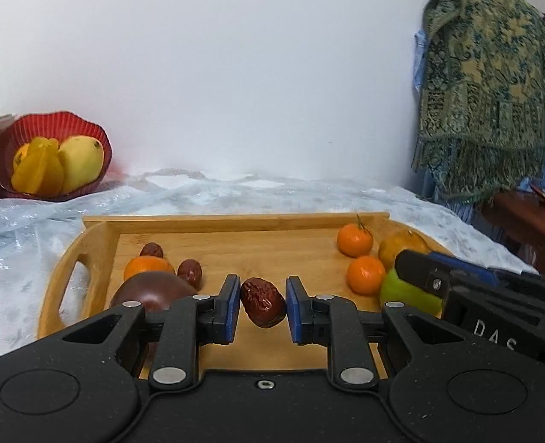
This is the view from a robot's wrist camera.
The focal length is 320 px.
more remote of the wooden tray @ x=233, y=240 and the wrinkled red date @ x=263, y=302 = the wooden tray
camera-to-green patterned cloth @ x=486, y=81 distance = 62 cm
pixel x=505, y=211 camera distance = 61 cm
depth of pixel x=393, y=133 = 75 cm
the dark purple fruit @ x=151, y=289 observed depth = 18 cm
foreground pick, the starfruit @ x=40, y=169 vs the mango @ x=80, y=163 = the starfruit
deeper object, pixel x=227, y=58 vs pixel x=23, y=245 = pixel x=227, y=58
